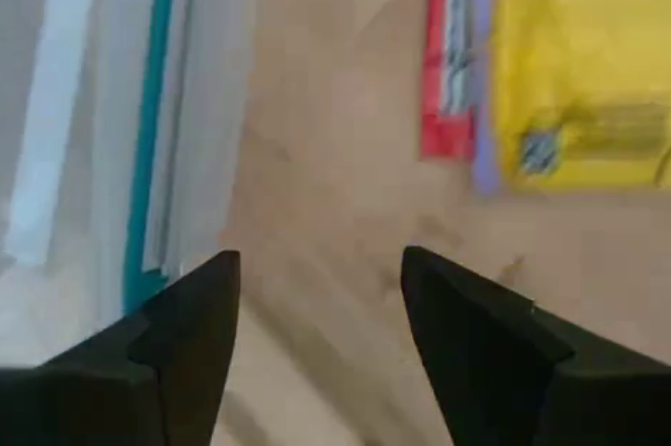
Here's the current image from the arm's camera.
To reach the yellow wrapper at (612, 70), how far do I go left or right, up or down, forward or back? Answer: 76 millimeters right, 43 millimeters up and 28 millimeters forward from the fingertips.
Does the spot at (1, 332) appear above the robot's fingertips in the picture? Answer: No.
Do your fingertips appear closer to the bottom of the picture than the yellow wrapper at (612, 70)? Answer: Yes.
